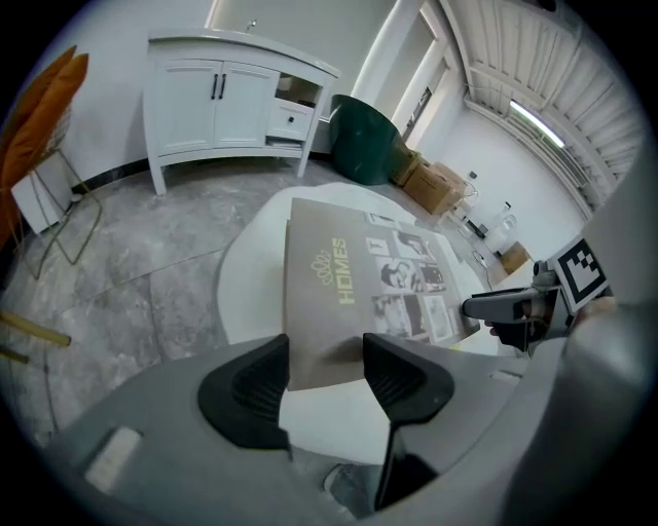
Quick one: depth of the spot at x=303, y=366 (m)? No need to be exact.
0.09m
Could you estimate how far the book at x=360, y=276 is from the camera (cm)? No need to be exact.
12cm
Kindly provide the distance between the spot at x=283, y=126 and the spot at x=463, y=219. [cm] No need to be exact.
368cm
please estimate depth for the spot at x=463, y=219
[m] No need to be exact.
2.64m
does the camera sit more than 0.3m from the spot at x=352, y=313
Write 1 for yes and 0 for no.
0
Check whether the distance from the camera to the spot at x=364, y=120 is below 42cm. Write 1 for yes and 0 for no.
0
